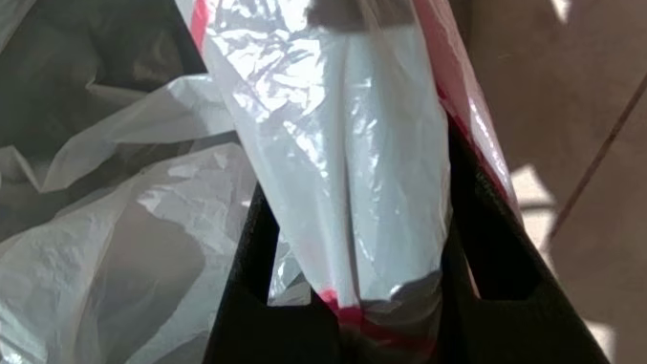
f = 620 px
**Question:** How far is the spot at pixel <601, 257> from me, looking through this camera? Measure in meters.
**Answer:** It's 0.334 m away.

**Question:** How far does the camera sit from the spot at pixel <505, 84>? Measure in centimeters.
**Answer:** The depth is 33.4 cm.

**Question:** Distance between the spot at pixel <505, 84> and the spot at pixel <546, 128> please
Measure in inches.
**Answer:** Estimated: 1.3 in.

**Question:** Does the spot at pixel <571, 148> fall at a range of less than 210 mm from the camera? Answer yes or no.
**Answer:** No.

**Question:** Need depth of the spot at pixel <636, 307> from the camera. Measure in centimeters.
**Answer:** It's about 33.1 cm away.

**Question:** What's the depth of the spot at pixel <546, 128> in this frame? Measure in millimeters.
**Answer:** Approximately 330 mm.

